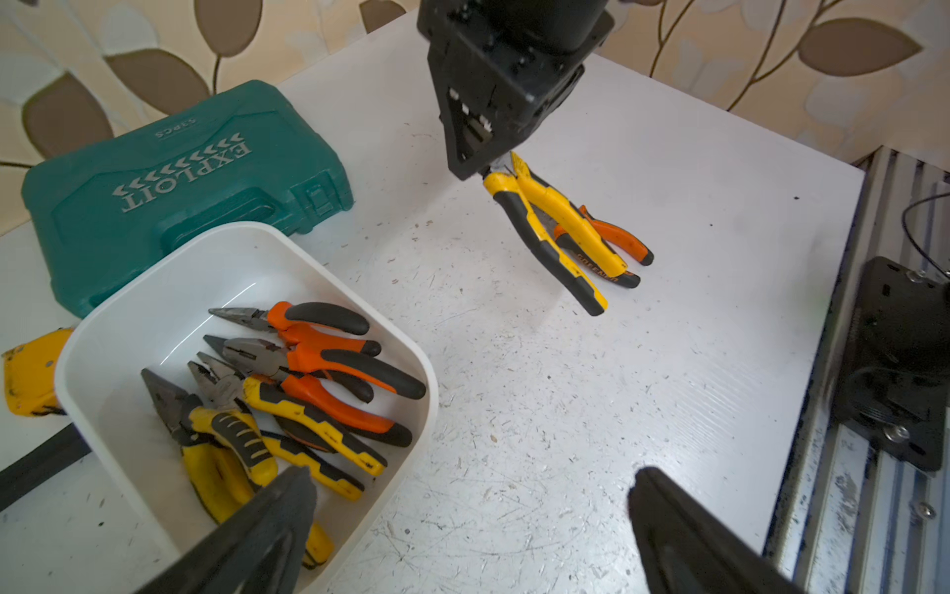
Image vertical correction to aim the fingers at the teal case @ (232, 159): Up
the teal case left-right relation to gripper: Left
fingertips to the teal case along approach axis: 28.3 centimeters
